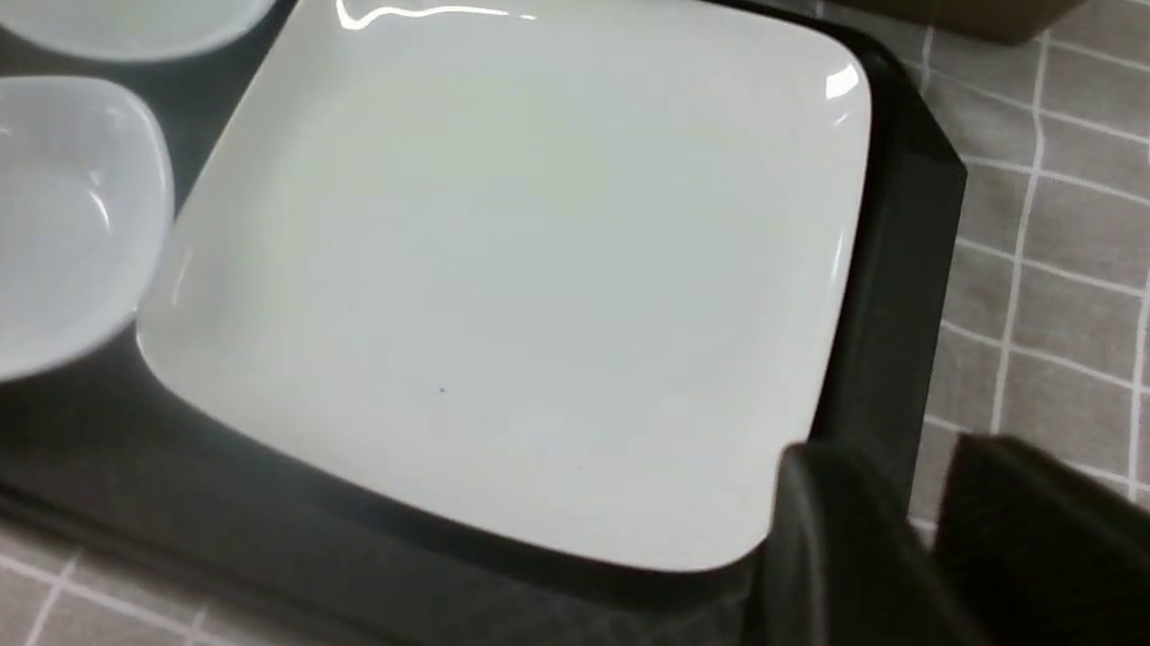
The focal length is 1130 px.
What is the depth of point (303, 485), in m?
0.389
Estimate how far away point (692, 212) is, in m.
0.441
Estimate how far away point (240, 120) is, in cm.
44.9
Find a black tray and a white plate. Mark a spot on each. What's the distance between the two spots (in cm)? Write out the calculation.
Black tray: at (75, 447), depth ≈ 39.5 cm
White plate: at (498, 284), depth ≈ 42.6 cm
Gap in the image plane ≈ 15.7 cm
Depth gap = 42.6 - 39.5 = 3.1 cm
Distance = sqrt(gap in the image plane^2 + depth gap^2) = sqrt(15.7^2 + 3.1^2) = 16.0 cm
